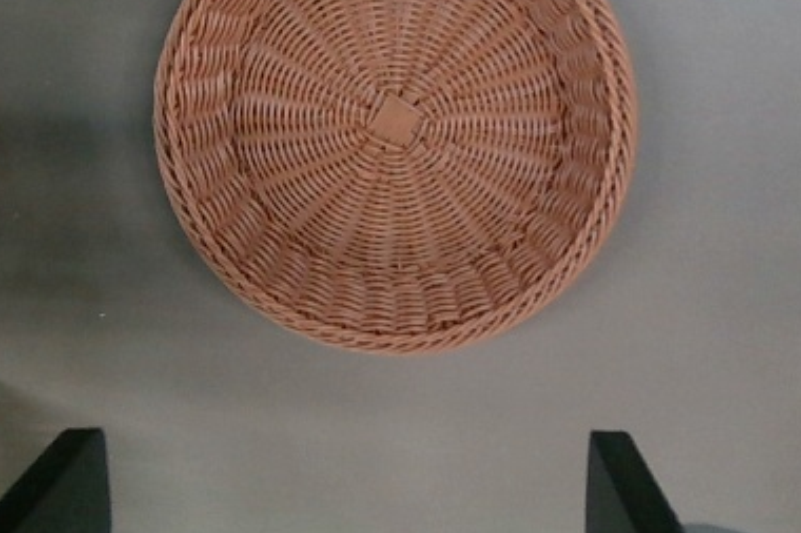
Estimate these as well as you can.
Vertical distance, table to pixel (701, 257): 0 inches
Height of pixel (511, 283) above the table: 2 inches
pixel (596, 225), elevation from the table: 2 inches
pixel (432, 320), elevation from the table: 2 inches
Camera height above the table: 21 inches
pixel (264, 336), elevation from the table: 0 inches
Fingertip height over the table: 16 inches
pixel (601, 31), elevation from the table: 2 inches
